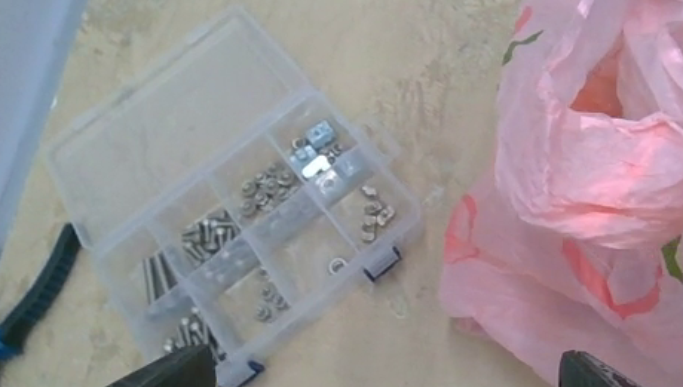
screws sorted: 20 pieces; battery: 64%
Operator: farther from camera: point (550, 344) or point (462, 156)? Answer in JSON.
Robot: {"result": "point (462, 156)"}
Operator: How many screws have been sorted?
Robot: 20 pieces
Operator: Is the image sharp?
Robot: No, it's a bit blurry.
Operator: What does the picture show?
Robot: An open clear plastic organizer holding small metal hardware sits on a light surface beside a pink plastic bag, with a dark curved handle at the left.
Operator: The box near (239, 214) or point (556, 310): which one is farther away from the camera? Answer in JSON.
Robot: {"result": "box near (239, 214)"}
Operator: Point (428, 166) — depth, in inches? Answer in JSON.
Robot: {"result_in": 17.9}
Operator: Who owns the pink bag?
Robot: The photo can't show who owns it.
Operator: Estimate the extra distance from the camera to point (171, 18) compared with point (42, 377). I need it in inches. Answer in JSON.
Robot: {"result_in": 4.6}
